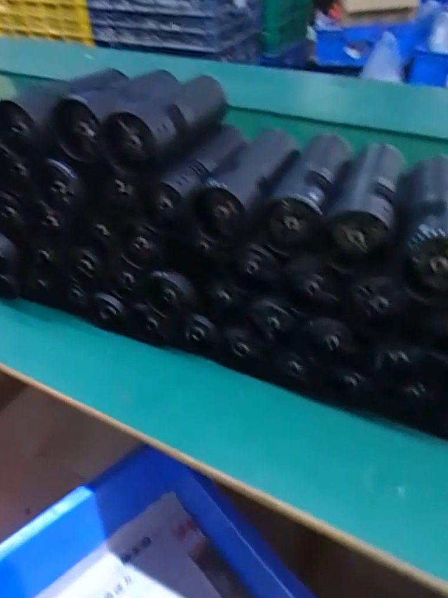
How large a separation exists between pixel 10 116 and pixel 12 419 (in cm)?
112.0

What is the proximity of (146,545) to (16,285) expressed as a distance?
424mm

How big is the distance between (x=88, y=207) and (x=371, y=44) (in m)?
1.85

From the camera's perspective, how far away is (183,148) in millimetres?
412

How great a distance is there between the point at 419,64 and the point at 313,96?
0.85 m

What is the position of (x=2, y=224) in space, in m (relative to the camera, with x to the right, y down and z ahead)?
(-0.253, -0.085, 0.512)

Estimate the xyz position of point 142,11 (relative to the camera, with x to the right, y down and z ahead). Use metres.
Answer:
(-0.349, -1.227, 1.913)

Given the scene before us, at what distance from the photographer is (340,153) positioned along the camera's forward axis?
1.515 ft

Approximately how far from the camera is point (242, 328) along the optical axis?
46.1 centimetres

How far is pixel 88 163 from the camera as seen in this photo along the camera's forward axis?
0.42 m

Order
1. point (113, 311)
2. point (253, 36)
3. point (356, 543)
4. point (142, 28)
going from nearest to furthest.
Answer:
point (356, 543), point (113, 311), point (142, 28), point (253, 36)

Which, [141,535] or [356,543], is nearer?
[356,543]

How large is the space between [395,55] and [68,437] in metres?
1.90

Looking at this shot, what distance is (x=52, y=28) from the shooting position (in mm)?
2177

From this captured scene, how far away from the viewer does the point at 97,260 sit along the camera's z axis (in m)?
0.49

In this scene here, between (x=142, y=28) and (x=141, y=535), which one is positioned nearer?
(x=141, y=535)

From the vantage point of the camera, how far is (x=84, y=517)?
0.64 meters

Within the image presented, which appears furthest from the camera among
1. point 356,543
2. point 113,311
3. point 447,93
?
point 447,93

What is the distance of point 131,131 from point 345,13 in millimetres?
2155

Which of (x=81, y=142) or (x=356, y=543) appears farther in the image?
(x=81, y=142)

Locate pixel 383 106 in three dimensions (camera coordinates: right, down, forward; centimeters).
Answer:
(50.8, -61.4, 141.0)

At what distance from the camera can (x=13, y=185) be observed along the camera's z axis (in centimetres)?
47.4

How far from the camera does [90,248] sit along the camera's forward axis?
489 millimetres
